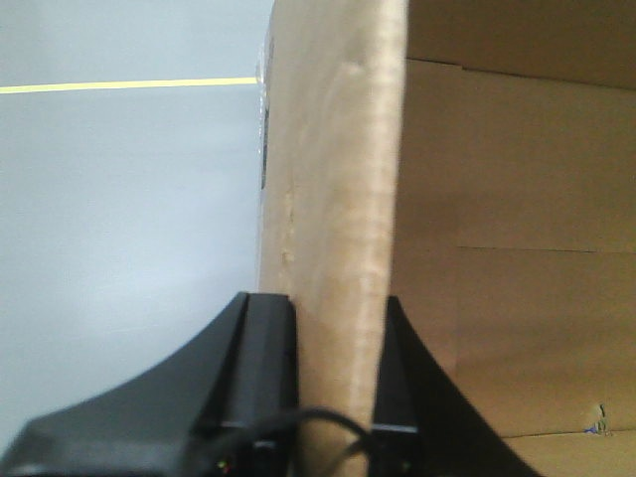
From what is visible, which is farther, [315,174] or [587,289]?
[587,289]

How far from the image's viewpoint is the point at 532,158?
35.6 cm

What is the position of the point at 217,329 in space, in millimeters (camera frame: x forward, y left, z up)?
(97, 18, -22)

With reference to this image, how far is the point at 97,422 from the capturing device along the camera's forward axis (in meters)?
0.061

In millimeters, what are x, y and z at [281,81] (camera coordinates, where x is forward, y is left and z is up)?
(167, 9, 46)

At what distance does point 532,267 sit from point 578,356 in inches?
2.80

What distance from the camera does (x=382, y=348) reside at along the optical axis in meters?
0.087

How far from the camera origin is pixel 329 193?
0.084 meters

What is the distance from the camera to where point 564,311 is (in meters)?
0.355

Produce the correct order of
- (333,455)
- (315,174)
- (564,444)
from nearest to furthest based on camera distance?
(333,455)
(315,174)
(564,444)

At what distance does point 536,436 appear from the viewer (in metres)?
0.334

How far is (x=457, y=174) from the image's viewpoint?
347mm

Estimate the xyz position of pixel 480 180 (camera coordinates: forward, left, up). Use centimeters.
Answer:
(34.9, -12.3, 2.6)

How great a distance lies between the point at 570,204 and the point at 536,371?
0.122 metres

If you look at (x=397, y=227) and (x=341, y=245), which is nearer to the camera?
(x=341, y=245)

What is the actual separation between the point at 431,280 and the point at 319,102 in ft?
0.847

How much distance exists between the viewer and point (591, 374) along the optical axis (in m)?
0.350

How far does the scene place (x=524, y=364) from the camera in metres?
0.343

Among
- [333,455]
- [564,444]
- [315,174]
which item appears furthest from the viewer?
[564,444]

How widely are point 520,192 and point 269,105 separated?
209 millimetres

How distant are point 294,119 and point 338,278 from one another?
0.219 feet

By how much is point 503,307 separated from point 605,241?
0.321 ft

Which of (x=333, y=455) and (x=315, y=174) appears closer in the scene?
(x=333, y=455)
